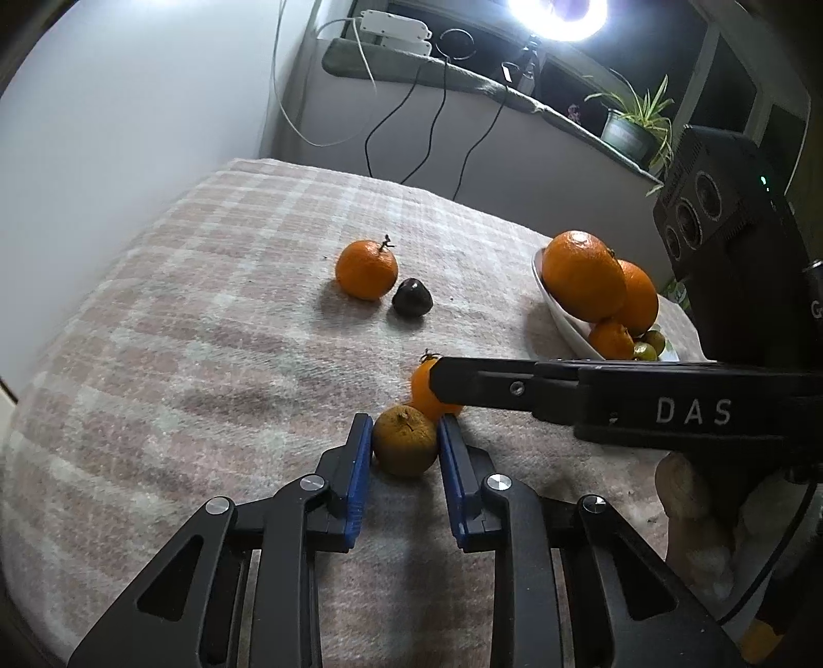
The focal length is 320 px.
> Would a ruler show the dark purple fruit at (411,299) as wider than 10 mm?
yes
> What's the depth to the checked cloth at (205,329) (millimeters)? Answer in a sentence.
Along the camera's viewing axis, the checked cloth at (205,329) is 137 mm out.
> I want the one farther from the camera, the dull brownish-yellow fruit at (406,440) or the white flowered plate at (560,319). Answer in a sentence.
Out of the dull brownish-yellow fruit at (406,440) and the white flowered plate at (560,319), the one further from the camera is the white flowered plate.
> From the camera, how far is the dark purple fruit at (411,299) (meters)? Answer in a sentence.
The dark purple fruit at (411,299) is at a depth of 0.18 m.
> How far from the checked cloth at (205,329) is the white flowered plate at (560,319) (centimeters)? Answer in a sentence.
The actual distance between the white flowered plate at (560,319) and the checked cloth at (205,329) is close to 21 cm.
